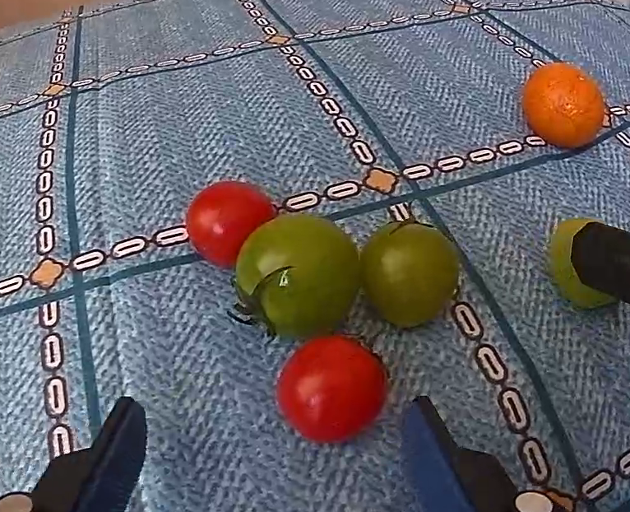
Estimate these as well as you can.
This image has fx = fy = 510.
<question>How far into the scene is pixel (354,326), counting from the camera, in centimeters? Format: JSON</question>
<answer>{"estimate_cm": 14.9}</answer>
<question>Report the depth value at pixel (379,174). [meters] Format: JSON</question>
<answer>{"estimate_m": 0.191}</answer>
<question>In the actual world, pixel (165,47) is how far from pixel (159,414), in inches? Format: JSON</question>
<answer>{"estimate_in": 8.6}</answer>
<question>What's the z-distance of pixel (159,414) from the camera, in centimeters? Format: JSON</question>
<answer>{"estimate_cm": 12.9}</answer>
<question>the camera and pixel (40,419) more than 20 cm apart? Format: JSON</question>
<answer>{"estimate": false}</answer>
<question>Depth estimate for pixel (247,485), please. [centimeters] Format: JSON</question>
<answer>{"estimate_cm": 11.9}</answer>
